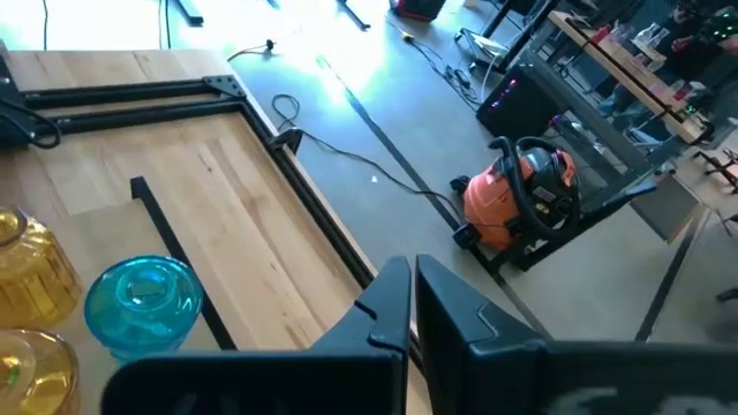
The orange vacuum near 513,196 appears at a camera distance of 176.3 cm.
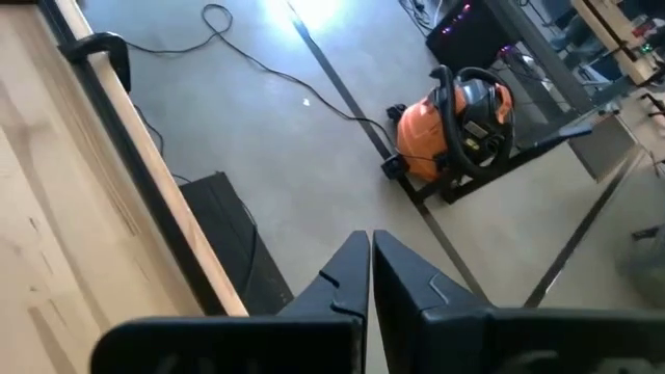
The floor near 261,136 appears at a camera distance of 157.7 cm.
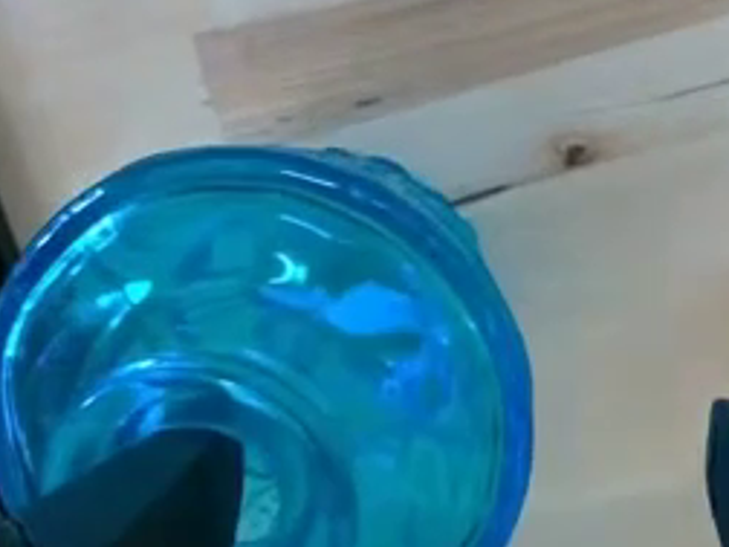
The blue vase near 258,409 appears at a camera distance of 11.5 cm.
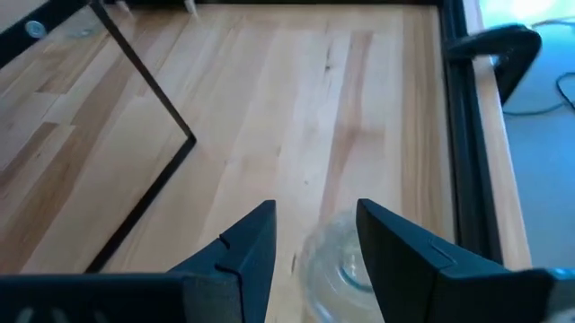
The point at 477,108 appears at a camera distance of 23.5 cm.
